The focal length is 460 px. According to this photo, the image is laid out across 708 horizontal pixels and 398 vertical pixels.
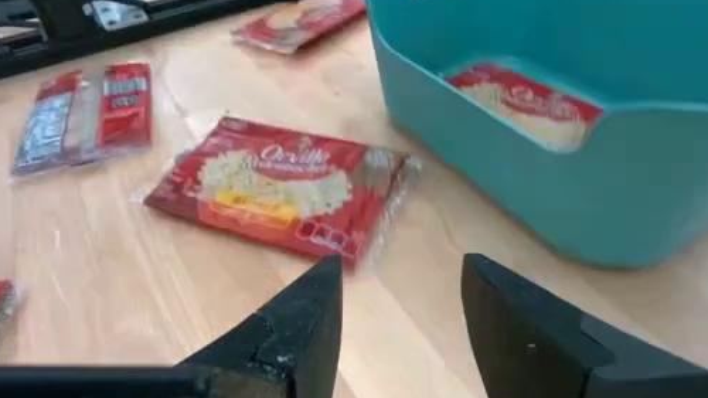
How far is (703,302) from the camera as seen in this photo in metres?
0.236

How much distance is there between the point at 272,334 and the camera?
6.6cm

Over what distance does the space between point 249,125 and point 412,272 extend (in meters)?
0.185

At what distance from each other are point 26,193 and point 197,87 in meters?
0.175

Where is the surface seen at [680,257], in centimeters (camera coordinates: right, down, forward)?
(18.6, 3.3, 25.8)

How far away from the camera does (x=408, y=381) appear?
0.216 meters

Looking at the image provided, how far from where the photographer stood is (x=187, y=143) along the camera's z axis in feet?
1.233

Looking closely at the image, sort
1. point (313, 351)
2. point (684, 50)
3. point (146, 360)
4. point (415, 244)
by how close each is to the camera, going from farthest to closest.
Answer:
point (684, 50), point (415, 244), point (146, 360), point (313, 351)

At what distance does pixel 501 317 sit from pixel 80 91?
0.464 m

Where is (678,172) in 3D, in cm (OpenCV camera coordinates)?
(13.7, -1.1, 19.0)

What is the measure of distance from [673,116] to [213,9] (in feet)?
1.747

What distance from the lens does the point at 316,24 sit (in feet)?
1.646

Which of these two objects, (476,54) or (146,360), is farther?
(476,54)

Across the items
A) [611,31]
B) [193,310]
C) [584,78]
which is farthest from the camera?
[584,78]

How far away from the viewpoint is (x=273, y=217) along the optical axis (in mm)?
293

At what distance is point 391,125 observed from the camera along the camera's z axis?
1.229ft

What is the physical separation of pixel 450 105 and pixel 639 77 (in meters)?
0.170

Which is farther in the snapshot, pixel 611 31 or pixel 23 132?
pixel 23 132

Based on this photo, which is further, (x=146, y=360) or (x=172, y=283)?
(x=172, y=283)

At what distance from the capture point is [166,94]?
1.439ft

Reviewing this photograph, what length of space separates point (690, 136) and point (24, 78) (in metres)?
0.581

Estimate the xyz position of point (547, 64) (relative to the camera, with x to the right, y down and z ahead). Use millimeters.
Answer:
(170, -119, 400)

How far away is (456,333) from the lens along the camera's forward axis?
0.233 metres
